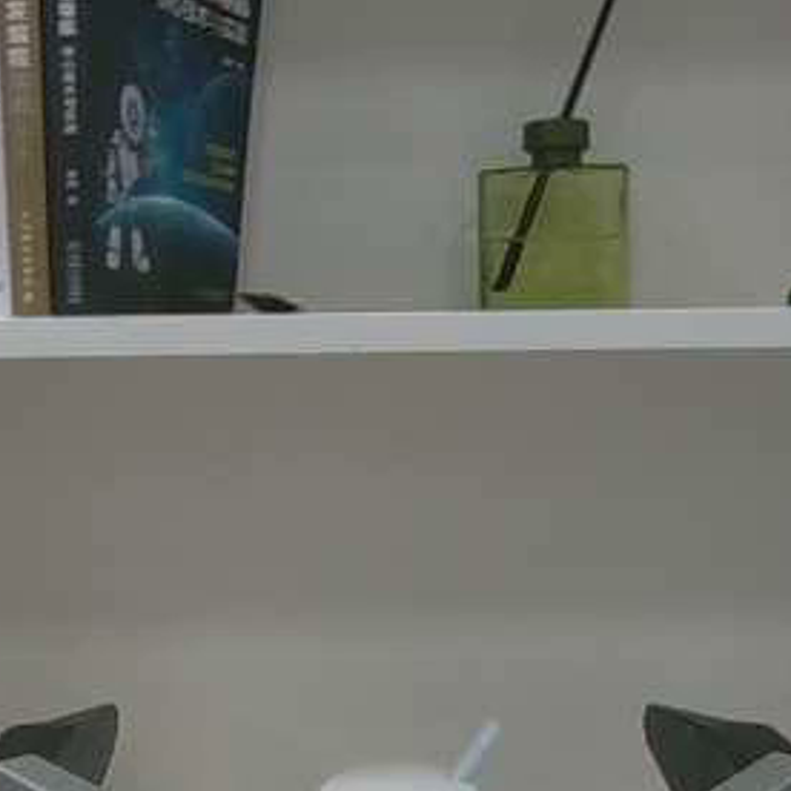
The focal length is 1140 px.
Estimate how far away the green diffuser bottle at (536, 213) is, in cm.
67.9
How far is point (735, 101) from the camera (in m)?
0.738
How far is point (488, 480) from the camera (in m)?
0.765
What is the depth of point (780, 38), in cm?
73.2
